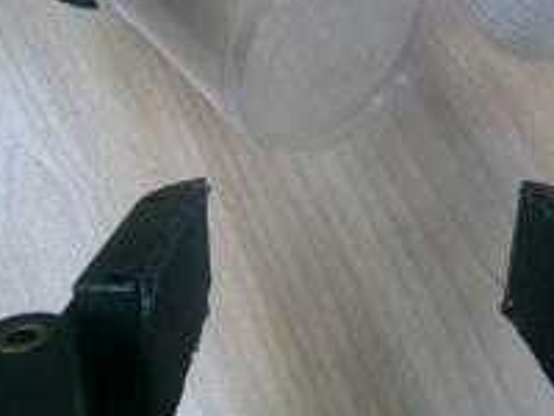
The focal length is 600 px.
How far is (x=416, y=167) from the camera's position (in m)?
0.20

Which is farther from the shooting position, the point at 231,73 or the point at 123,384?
the point at 231,73

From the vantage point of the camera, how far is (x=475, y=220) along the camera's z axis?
197mm

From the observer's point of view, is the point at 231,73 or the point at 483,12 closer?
the point at 231,73

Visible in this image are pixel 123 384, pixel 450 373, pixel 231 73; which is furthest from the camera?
pixel 450 373

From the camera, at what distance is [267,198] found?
19.7cm

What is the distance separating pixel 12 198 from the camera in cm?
19.5

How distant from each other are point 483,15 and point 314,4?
11.7 cm

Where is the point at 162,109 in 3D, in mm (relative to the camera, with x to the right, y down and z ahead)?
(-38, -33, 201)

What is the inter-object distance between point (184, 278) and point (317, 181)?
116mm

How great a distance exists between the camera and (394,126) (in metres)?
0.20

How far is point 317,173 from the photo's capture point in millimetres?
198

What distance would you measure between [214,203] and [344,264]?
4.6 cm

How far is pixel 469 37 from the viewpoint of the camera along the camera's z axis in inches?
8.16

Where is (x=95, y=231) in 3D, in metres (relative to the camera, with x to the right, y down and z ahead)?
(-0.057, 0.007, 0.194)

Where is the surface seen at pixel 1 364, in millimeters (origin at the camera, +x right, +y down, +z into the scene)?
(-29, 16, 64)

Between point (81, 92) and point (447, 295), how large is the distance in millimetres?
137

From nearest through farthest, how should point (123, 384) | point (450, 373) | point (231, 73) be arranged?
1. point (123, 384)
2. point (231, 73)
3. point (450, 373)

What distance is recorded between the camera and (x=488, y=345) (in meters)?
0.19

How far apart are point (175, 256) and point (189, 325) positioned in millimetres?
14

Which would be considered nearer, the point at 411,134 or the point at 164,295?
the point at 164,295

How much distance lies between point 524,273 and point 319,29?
54mm

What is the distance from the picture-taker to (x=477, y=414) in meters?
0.19
